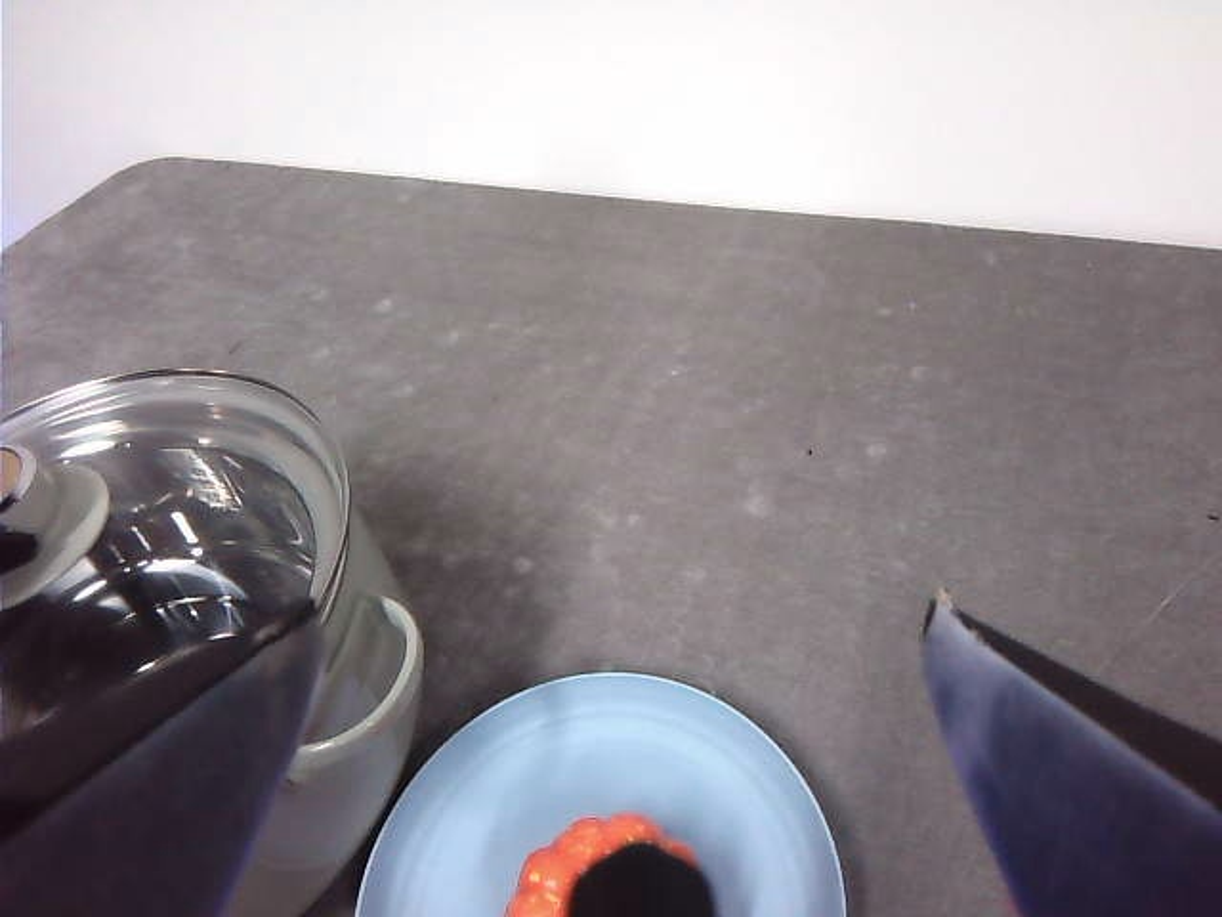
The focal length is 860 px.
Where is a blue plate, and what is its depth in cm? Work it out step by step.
Pixel: (604, 744)
Endpoints: (401, 794), (812, 794)
Apparent span = 812 − 401 = 411 px
Physical span ≈ 18.2 cm
Depth = focal length × physical span / apparent span = 860 × 18.2 / 411 = 38.1 cm
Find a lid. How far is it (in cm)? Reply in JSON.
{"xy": [176, 497], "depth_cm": 43.5}
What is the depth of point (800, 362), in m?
0.614
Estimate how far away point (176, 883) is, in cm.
9.2
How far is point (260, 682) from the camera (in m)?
0.106
